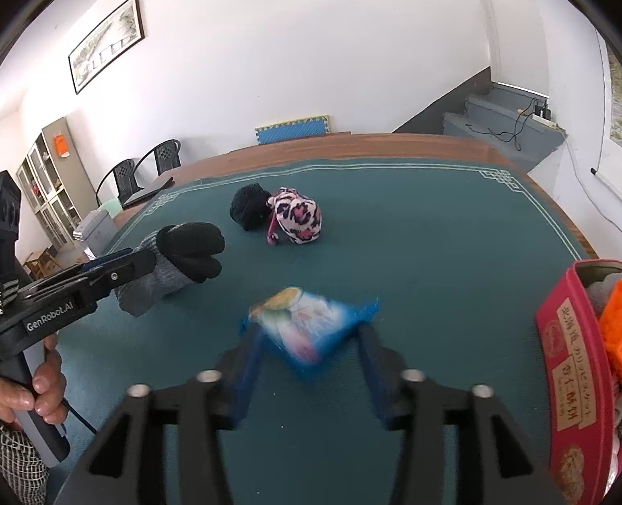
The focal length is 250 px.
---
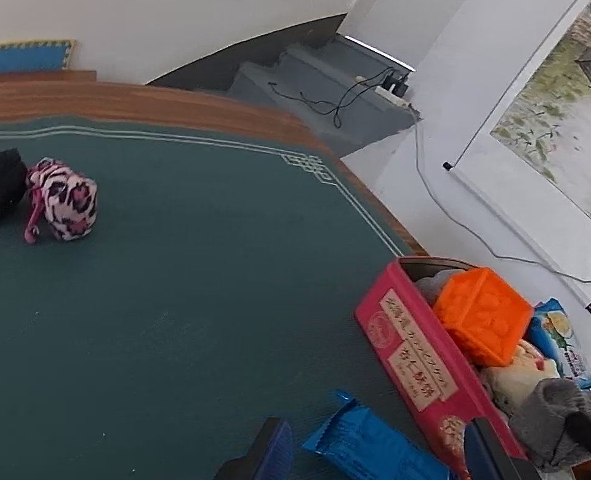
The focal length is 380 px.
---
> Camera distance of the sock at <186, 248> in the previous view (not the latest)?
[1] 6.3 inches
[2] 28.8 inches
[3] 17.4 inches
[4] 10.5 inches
1
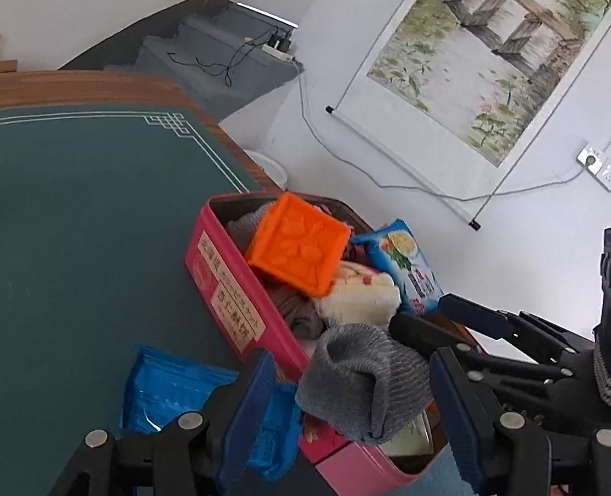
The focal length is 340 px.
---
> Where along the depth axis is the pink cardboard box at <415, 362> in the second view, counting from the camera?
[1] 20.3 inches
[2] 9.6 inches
2
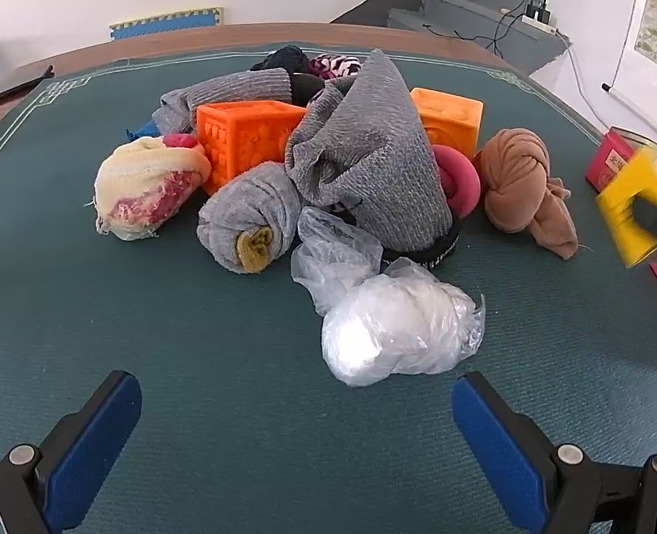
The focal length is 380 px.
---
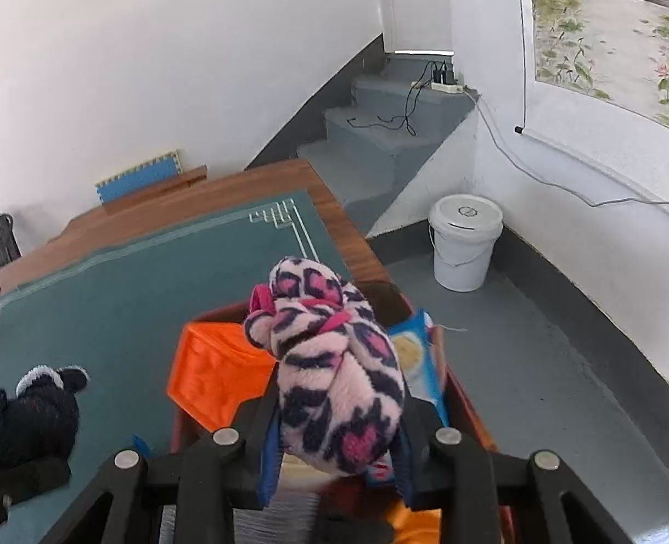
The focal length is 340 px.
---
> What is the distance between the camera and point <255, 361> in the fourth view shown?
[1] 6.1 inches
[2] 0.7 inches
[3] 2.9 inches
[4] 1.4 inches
1
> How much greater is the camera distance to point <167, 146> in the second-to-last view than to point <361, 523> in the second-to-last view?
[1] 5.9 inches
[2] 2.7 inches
2
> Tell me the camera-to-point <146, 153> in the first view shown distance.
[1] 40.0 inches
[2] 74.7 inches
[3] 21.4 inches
2
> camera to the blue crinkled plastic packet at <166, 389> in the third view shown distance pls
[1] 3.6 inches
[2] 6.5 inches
2
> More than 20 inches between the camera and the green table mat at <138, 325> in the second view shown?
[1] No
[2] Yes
1
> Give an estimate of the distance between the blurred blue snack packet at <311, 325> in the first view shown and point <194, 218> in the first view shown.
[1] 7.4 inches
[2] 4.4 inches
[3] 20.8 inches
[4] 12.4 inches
4
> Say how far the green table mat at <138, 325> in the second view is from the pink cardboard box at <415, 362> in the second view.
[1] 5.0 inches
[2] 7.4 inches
2
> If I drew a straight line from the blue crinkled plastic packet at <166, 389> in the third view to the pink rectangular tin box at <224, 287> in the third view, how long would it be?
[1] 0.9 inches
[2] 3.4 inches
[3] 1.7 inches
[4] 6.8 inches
2
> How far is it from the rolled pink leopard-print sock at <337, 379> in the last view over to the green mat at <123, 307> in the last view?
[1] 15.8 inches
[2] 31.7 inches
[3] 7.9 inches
1
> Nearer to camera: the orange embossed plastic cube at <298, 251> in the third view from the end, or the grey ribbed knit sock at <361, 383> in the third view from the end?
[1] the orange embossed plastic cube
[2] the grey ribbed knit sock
2
